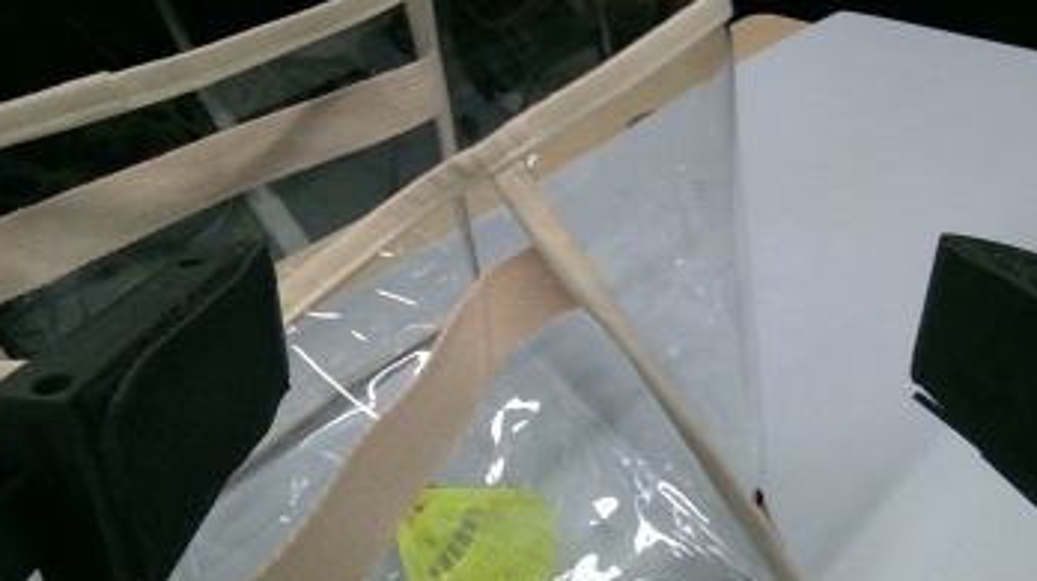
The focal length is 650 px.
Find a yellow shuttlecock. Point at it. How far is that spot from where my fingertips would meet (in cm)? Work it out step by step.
Where the fingertips would meet: at (611, 267), depth ≈ 11.2 cm
Yellow shuttlecock: at (478, 537), depth ≈ 27.1 cm
Ahead = object depth - fingertip depth = 27.1 - 11.2 = 15.9 cm
Right of the fingertips ≈ -4.2 cm
Down from the fingertips ≈ 11.6 cm
Straight-line distance = sqrt(ahead^2 + right^2 + down^2) = sqrt(15.9^2 + (-4.2)^2 + 11.6^2) = 20.1 cm
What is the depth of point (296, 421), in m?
0.35
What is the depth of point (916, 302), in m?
0.35
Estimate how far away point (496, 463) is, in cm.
31.3
